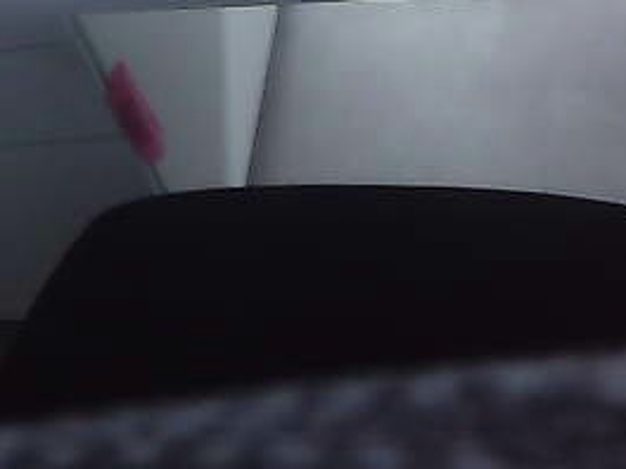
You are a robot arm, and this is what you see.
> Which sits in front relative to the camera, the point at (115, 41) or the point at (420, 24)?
The point at (115, 41)
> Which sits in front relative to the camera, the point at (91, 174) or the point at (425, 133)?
The point at (91, 174)
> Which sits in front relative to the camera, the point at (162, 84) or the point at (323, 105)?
The point at (162, 84)
